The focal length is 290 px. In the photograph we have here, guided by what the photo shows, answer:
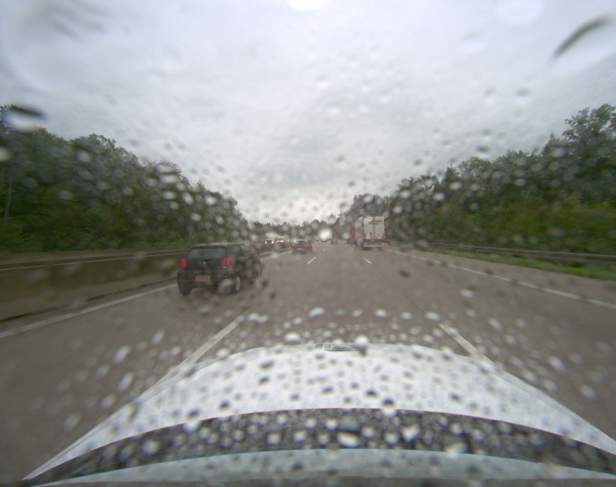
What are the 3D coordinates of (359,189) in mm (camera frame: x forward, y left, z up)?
(30873, -5813, 5864)

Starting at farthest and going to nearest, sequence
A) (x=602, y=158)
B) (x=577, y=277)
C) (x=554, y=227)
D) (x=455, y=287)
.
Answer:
(x=602, y=158)
(x=554, y=227)
(x=577, y=277)
(x=455, y=287)

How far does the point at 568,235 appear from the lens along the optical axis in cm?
1415

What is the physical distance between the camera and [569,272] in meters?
9.90

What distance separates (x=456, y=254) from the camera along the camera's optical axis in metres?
20.4

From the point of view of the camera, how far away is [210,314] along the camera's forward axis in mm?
6377

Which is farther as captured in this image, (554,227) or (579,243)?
(554,227)

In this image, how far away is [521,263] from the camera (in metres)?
12.9

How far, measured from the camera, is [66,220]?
55.1m

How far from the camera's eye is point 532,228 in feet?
56.5

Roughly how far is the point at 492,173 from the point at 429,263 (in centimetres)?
5457

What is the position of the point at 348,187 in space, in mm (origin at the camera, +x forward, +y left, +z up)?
(31041, -4591, 6134)

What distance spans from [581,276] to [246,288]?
1143 cm

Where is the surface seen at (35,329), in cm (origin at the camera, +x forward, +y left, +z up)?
(557, 477, -149)

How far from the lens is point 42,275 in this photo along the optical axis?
7085 mm

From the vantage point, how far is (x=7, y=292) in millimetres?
6392

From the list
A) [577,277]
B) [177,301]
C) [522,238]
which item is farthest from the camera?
[522,238]

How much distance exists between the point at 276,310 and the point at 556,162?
74.6m

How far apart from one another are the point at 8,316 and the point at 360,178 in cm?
2827

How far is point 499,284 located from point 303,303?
6.16m

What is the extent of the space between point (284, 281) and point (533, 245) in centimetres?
1638

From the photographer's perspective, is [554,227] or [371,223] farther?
[371,223]

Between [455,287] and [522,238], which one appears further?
[522,238]
